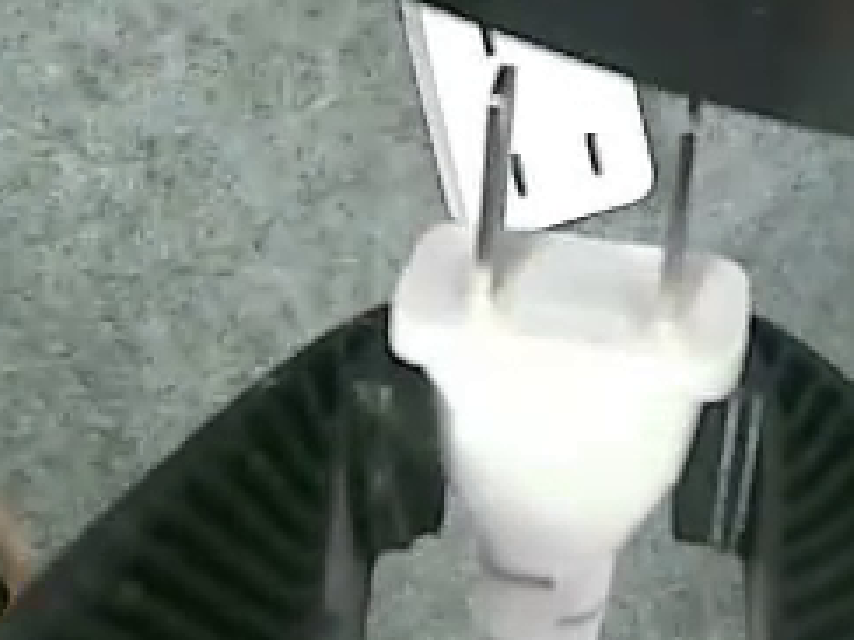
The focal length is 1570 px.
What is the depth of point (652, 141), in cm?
26.0
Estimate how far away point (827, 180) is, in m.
0.27
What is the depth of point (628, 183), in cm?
24.2
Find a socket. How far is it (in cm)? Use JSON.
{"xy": [582, 145], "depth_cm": 23.9}
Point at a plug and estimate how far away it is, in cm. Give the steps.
Location: (558, 320)
Opposite edges: (393, 317), (686, 457)
Apparent size = √((686 − 393)² + (457 − 317)²) = 325 px
True size ≈ 2.4 cm
Depth = focal length × true size / apparent size = 1570 × 2.4 / 325 = 11.6 cm
